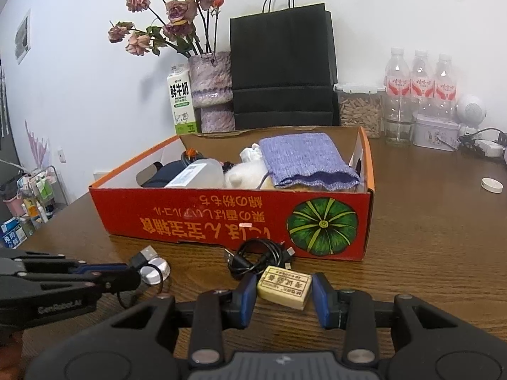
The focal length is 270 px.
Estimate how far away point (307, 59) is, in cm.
52.3
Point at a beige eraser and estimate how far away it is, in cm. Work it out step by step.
Location: (284, 287)
Opposite edges: (279, 304), (289, 269)
Size in the image = sqrt((289 - 279)**2 + (304 - 269)**2) = 36 px
Actual size ~ 2.1 cm
Distance from the camera = focal length * actual size / size in the image = 270 * 2.1 / 36 = 15.8 cm
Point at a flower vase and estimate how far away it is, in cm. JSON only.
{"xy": [211, 91], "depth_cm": 62.5}
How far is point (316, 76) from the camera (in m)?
0.537
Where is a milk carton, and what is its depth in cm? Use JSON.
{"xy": [180, 98], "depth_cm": 68.4}
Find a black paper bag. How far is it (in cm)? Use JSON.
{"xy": [284, 66], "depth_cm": 55.1}
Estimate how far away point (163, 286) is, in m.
0.223
